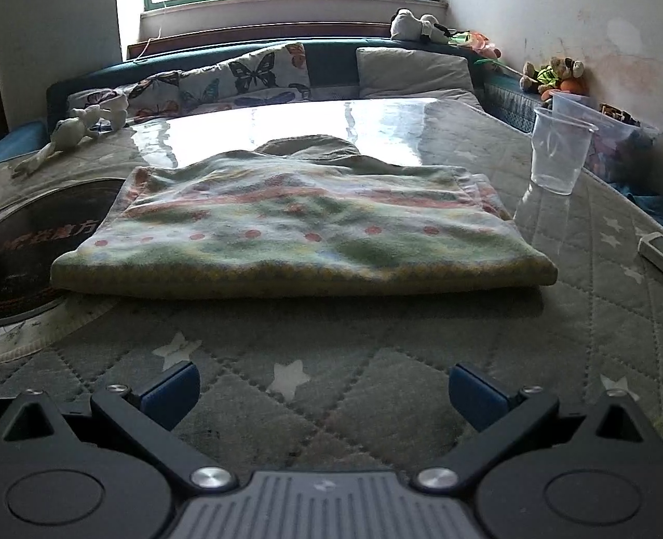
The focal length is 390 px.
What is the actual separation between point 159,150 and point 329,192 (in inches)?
11.07

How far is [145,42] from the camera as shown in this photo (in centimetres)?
165.8

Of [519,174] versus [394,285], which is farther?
[519,174]

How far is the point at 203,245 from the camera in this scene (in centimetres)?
23.6

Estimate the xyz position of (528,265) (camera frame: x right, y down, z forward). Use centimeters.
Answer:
(12.1, -0.3, 21.4)

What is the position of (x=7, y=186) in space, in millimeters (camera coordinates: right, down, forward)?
(-469, -122, 399)

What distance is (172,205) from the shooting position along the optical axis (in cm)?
27.3

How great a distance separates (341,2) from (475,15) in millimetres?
898

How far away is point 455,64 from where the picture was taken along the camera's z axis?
1727 millimetres

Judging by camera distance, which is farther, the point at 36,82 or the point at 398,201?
the point at 36,82

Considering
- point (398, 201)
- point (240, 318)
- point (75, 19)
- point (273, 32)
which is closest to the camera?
point (240, 318)

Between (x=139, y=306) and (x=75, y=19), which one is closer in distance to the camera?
(x=139, y=306)

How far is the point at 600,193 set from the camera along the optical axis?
348mm

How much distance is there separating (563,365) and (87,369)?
0.26m

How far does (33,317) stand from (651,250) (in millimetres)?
490

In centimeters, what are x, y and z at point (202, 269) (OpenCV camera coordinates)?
(-7.6, 0.0, 21.8)

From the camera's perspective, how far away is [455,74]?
5.643 ft

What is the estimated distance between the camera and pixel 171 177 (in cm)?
32.7

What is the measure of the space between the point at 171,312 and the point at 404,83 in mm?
1821

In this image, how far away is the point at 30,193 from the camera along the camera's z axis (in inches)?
14.39

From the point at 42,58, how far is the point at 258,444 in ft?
7.43

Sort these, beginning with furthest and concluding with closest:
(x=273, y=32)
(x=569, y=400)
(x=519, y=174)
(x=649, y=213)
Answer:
(x=273, y=32)
(x=649, y=213)
(x=519, y=174)
(x=569, y=400)

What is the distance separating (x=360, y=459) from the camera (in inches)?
5.50
